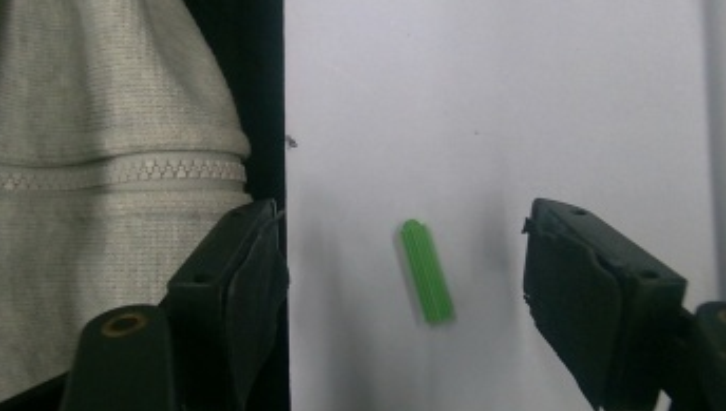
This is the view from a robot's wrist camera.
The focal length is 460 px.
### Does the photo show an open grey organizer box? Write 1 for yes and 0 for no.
0

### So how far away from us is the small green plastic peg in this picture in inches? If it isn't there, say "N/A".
4.5 inches

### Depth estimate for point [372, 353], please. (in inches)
4.7 inches

